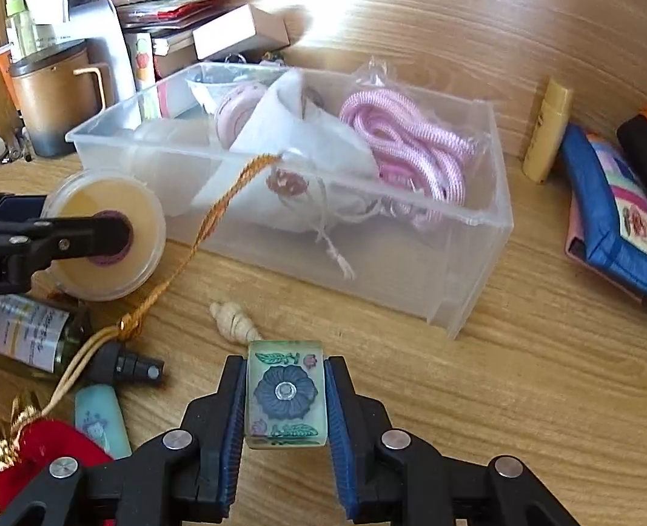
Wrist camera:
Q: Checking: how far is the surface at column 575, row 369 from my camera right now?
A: around 17.8 centimetres
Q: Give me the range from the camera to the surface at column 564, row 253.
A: around 25.1 centimetres
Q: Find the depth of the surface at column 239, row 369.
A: around 10.6 centimetres
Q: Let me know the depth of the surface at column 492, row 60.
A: around 30.5 centimetres
